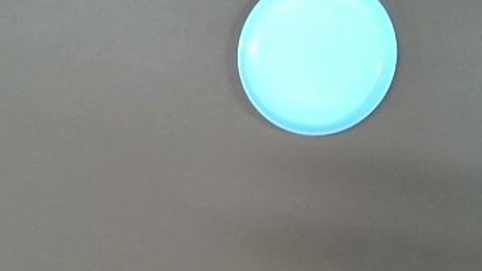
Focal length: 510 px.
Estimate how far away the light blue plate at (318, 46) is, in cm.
60.1
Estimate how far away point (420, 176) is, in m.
0.631
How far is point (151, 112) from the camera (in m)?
0.643
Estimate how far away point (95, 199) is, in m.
0.667
